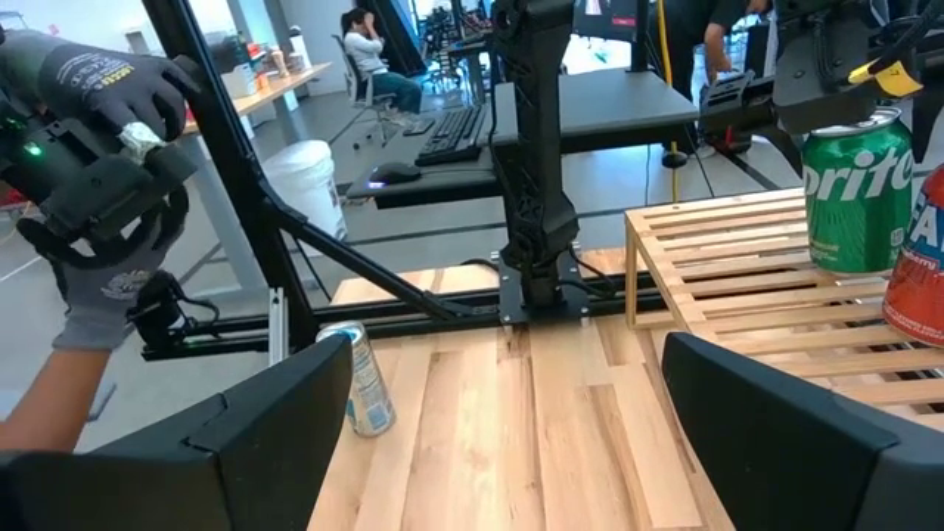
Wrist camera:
Q1. How do I get my jaws over to the green can? Need all three directions. Give it in centimetres.
A1. It's 26.5 cm right, 1.3 cm up and 24.5 cm forward.

